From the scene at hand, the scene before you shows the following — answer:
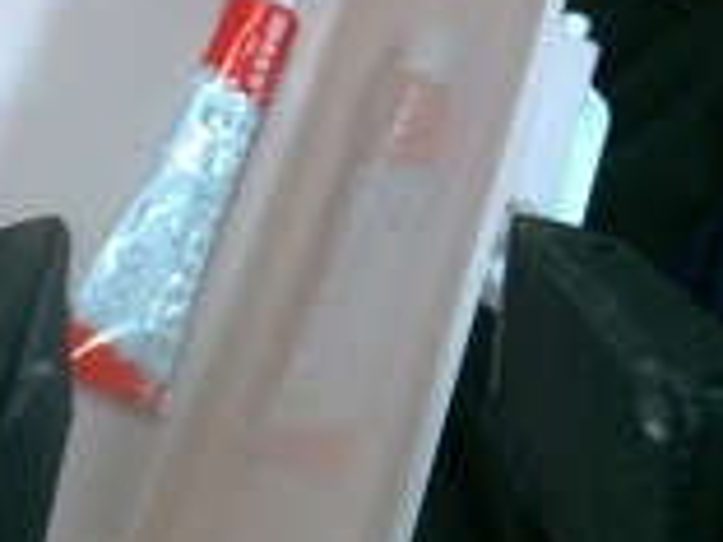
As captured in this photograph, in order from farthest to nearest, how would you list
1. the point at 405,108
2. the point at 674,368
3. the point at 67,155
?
the point at 67,155 → the point at 405,108 → the point at 674,368

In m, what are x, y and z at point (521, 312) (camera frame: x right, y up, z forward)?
(0.015, -0.004, 0.102)

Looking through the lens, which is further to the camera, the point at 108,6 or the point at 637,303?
the point at 108,6

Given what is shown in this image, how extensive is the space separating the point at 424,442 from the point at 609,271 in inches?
2.38

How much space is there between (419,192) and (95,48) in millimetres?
120

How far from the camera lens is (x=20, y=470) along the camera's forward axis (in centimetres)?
7.7

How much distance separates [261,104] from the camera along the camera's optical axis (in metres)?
0.28

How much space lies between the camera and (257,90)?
27.2 centimetres

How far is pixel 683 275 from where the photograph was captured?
38.4 cm

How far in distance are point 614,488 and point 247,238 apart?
196mm

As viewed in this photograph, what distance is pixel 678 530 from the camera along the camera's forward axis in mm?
79

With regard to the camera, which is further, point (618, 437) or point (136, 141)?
point (136, 141)

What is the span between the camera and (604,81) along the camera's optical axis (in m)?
0.40

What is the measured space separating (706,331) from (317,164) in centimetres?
19.3

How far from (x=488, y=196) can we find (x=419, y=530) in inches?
8.57

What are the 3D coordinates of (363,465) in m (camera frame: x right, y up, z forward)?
(0.000, -0.030, 0.160)

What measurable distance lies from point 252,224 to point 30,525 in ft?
0.65

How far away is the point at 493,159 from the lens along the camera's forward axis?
0.17m

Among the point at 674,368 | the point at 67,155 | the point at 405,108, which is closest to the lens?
the point at 674,368

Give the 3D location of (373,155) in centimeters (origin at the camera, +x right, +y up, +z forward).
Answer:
(0.2, 2.6, 22.9)

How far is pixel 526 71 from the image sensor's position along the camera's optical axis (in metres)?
0.17

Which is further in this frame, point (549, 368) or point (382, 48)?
point (382, 48)

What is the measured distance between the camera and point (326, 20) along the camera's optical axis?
29.3 cm
